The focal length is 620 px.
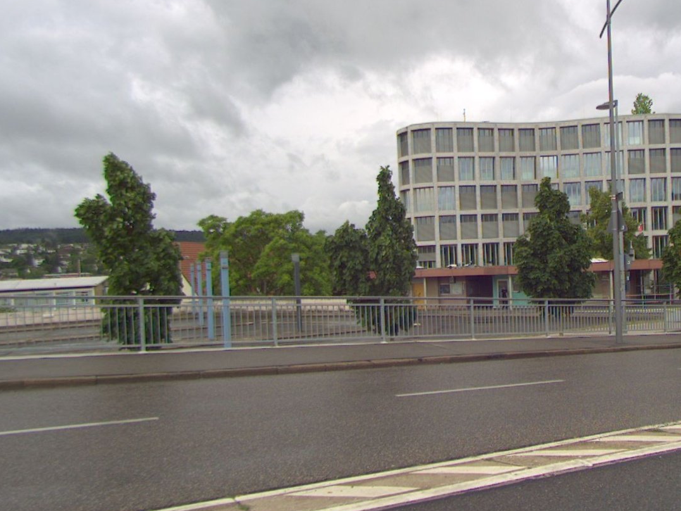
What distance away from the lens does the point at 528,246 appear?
17246mm

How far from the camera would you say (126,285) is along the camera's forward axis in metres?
13.4

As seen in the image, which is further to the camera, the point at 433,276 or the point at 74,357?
the point at 433,276

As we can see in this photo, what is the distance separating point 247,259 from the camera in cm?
6346

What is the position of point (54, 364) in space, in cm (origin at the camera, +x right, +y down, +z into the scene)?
(-435, 163, 1055)

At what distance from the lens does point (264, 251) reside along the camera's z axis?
175 feet

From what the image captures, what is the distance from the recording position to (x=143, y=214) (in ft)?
43.5

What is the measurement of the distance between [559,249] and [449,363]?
7376 mm

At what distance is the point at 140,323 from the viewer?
12.8 metres

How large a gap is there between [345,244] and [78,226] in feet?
18.1

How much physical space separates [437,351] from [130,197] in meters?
6.75

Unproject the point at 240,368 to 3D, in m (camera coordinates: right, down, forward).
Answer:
(-1.61, 1.80, 10.77)

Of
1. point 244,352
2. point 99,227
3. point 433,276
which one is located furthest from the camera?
point 433,276

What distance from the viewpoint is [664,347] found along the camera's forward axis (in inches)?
522

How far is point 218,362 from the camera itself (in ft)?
35.5

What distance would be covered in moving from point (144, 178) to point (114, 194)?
2.08 feet

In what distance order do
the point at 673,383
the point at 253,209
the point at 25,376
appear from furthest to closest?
1. the point at 253,209
2. the point at 25,376
3. the point at 673,383

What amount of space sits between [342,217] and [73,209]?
551cm

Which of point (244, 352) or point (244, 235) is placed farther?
point (244, 235)

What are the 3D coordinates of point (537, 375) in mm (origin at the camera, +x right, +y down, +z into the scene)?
(3057, 1811, 9360)

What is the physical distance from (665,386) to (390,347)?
5.57 meters

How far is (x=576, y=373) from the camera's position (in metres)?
9.57
